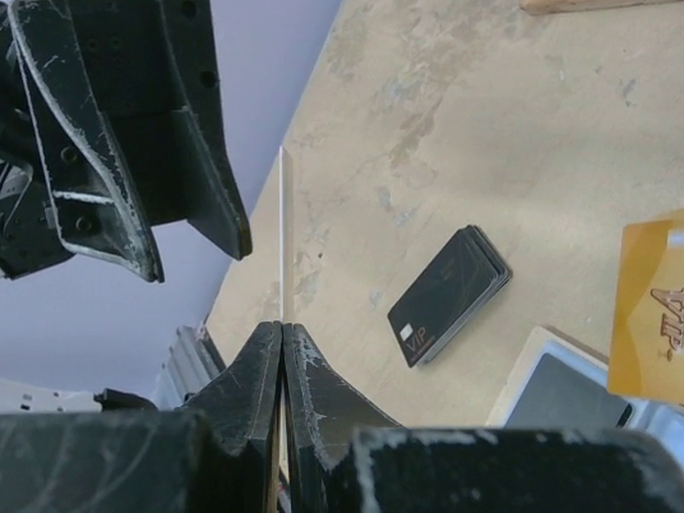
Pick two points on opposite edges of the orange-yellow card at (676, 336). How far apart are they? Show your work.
Physical span ≈ 8.3 cm
Endpoints: (673, 401), (683, 218)
Span in the image = √((683 - 673)² + (401 - 218)²) = 183 px
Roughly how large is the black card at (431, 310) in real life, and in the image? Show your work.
Physical span ≈ 9.0 cm
Endpoints: (401, 347), (483, 251)
Span in the image = √((483 - 401)² + (347 - 251)²) = 126 px
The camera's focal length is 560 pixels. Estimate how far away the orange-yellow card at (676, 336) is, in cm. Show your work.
Distance from the camera = focal length · physical span / span in the image = 560 · 8.3 / 183 = 25.4 cm
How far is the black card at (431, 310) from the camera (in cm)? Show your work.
Distance from the camera = focal length · physical span / span in the image = 560 · 9.0 / 126 = 40.0 cm
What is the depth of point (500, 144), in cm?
39.1
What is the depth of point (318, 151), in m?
0.648
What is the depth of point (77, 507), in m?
0.030
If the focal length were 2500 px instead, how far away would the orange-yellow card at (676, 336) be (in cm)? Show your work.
Distance from the camera = focal length · physical span / span in the image = 2500 · 8.3 / 183 = 113.4 cm
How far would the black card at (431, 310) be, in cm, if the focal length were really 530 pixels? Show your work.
Distance from the camera = focal length · physical span / span in the image = 530 · 9.0 / 126 = 37.9 cm
